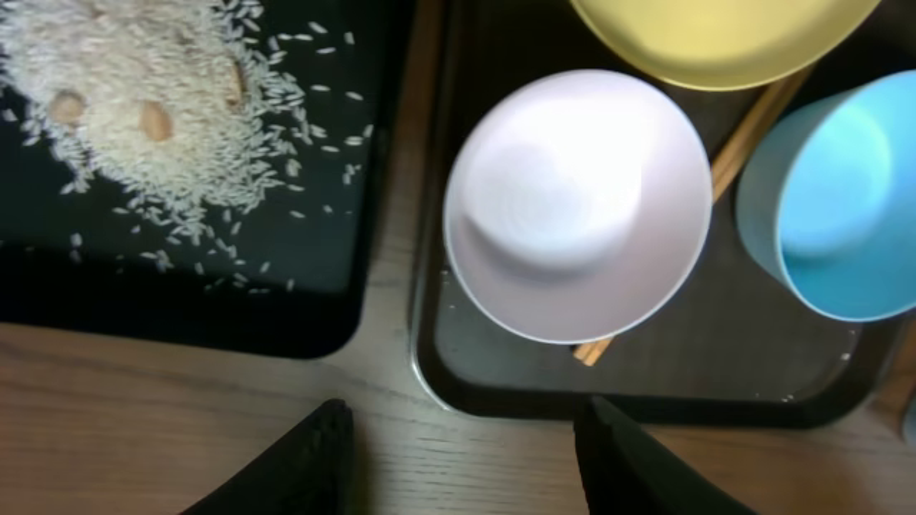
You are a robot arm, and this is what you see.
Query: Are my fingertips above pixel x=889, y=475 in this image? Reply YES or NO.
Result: YES
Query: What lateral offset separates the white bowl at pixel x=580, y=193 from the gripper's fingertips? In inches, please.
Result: Right 2.4 in
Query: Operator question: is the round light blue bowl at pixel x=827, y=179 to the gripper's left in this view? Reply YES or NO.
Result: NO
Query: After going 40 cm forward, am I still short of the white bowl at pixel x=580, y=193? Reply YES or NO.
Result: NO
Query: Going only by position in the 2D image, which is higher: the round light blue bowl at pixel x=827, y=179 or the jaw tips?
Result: The round light blue bowl at pixel x=827, y=179
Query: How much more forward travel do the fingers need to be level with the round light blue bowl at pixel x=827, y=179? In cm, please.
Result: Roughly 18.3 cm
